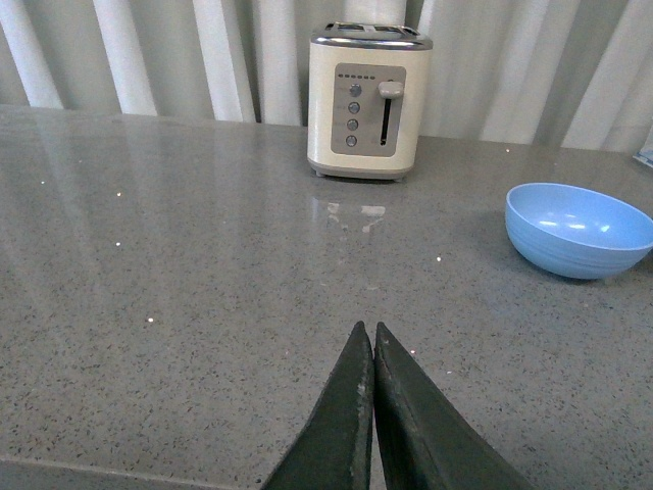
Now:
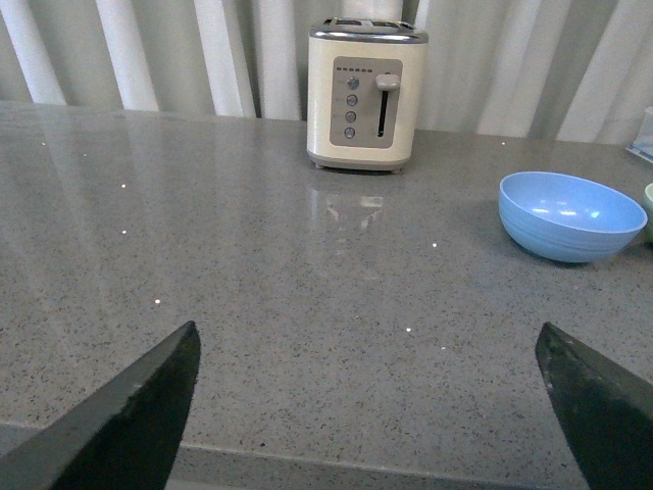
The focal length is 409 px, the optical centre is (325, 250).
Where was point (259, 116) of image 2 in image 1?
[259, 121]
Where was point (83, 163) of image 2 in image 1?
[78, 170]
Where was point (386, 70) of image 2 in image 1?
[389, 78]
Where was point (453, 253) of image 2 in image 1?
[458, 268]
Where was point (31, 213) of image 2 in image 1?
[22, 223]
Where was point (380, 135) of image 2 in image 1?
[382, 143]
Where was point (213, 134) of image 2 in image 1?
[212, 139]
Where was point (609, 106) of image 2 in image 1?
[616, 113]
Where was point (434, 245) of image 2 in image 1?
[438, 259]
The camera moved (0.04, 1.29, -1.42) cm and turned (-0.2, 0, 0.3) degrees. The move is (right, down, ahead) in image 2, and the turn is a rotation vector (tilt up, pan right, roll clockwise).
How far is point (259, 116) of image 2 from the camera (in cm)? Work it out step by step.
Same point in image 1: (259, 121)
Lens distortion: small
With the camera's turn undone = (259, 121) rotated by (0.2, 0, -0.3) degrees = (258, 120)
Disparity in y = 120 − 116 = 4 px, too small to triangulate
Depth ≈ 86.0 cm
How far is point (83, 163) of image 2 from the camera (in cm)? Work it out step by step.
Same point in image 1: (78, 170)
Lens distortion: small
With the camera's turn undone = (78, 170) rotated by (0.2, 0, -0.3) degrees = (77, 170)
Disparity in y = 170 − 163 = 7 px, too small to triangulate
Depth ≈ 60.6 cm
